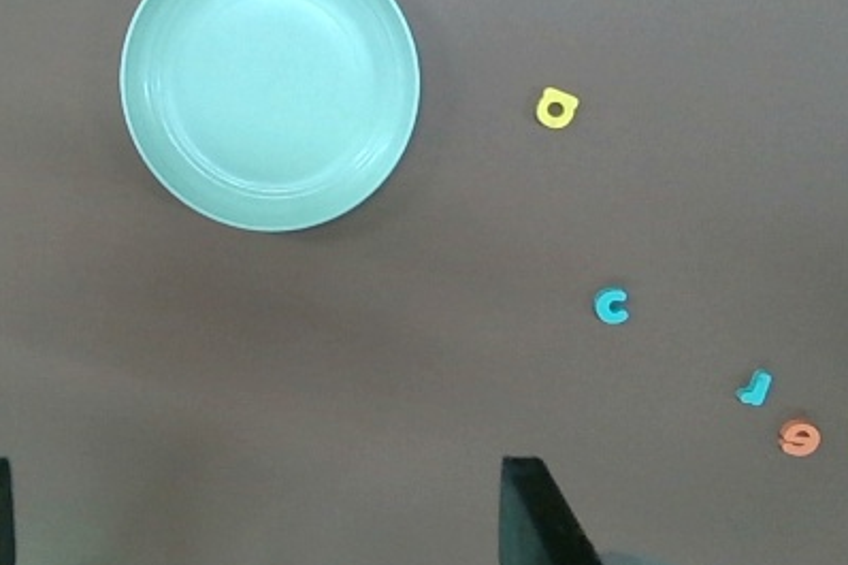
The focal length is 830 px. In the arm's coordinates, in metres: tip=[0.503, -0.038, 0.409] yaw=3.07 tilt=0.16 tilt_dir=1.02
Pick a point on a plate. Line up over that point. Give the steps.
Plate: at (269, 62)
Going straight down, the gripper lands at: (340, 115)
Offset right in the picture ~ -0.047 m
Offset up in the picture ~ 0.036 m
Picture right, in the arm's axes = (cos(yaw), sin(yaw)) = (cos(3.07), sin(3.07)) = (-0.997, 0.072)
Picture up, in the arm's axes = (-sin(yaw), cos(yaw)) = (-0.072, -0.997)
Move = offset right * picture right + offset up * picture up = -0.047 * (-0.997, 0.072) + 0.036 * (-0.072, -0.997) = (0.044, -0.039) m
Goal = tip + move = (0.503, -0.038) + (0.044, -0.039) = (0.547, -0.077) m
Distance to move = sqrt(0.044**2 + (-0.039)**2) = 0.059 m
Lined up before the move (within 0.02 m)? 0.059 >= 0.02, so no
